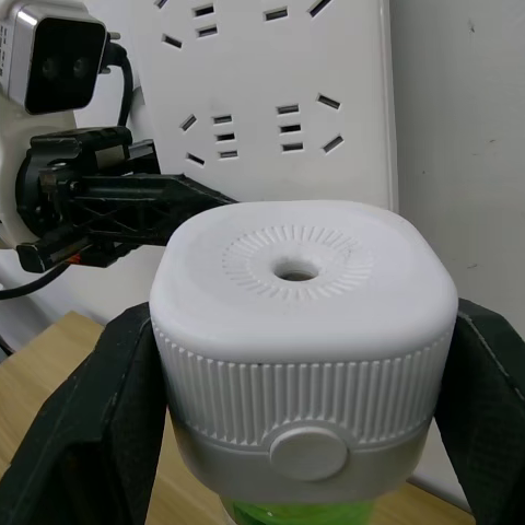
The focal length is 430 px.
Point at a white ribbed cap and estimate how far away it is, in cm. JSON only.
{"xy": [304, 316], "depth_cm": 7.0}
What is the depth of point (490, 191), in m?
0.18
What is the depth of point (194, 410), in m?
0.07
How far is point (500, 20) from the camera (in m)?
0.14
